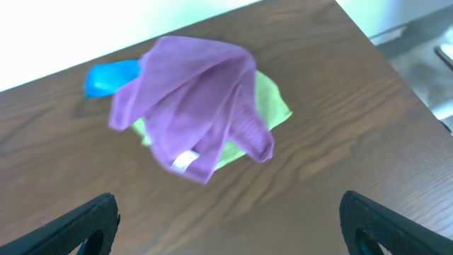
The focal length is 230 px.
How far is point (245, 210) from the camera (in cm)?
33.0
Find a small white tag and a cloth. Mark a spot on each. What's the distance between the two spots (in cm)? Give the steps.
Small white tag: at (185, 159), depth ≈ 32.2 cm
Cloth: at (189, 94), depth ≈ 31.0 cm
Difference across the image ≈ 9.0 cm
Depth difference = 32.2 − 31.0 = 1.2 cm
Straight-line distance = √(difference across the image² + depth difference²) = √(9.0² + 1.2²) = 9.1 cm
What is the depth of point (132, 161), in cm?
35.0
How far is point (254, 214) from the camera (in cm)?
32.8
